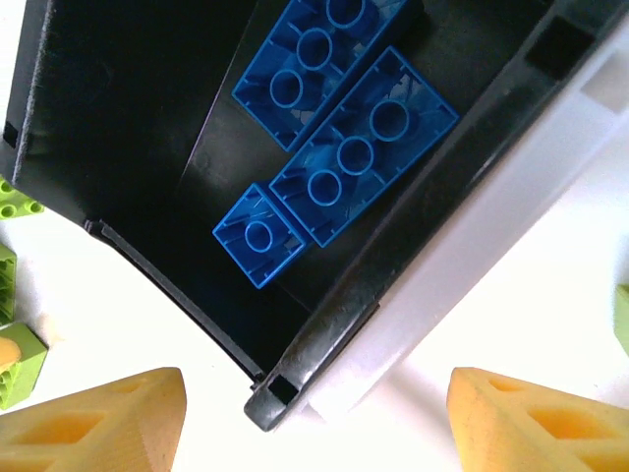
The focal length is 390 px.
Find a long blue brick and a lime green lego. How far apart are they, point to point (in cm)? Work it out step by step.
Long blue brick: pixel (391, 117), depth ≈ 12.2 cm
Lime green lego: pixel (18, 381), depth ≈ 28.1 cm
Gap in the image plane ≈ 28.1 cm
Depth gap = 28.1 − 12.2 = 15.9 cm
Straight-line distance = √(gap in the image plane² + depth gap²) = √(28.1² + 15.9²) = 32.3 cm
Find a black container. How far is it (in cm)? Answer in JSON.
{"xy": [112, 140], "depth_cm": 13.5}
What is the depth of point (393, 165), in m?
0.12
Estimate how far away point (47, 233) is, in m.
0.25
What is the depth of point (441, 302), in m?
0.07
